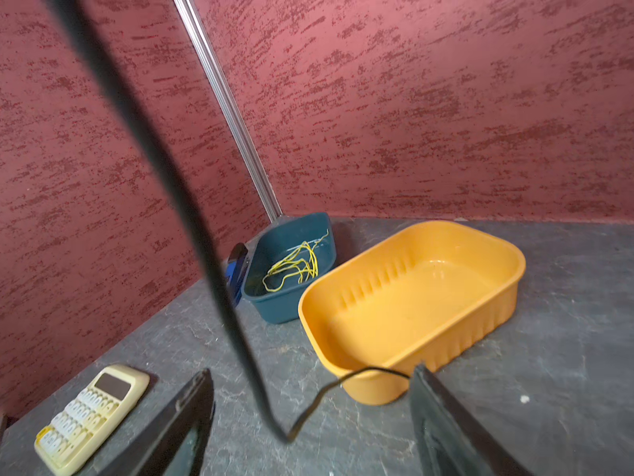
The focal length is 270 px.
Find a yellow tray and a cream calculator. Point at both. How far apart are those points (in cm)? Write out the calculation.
Yellow tray: at (419, 296), depth ≈ 37.0 cm
Cream calculator: at (67, 442), depth ≈ 36.4 cm
Difference across the image ≈ 51.5 cm
Depth difference = 37.0 − 36.4 = 0.6 cm
Total distance = √(difference across the image² + depth difference²) = √(51.5² + 0.6²) = 51.5 cm
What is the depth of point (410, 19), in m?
0.400
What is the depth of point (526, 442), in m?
0.211
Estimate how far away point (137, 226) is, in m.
0.647
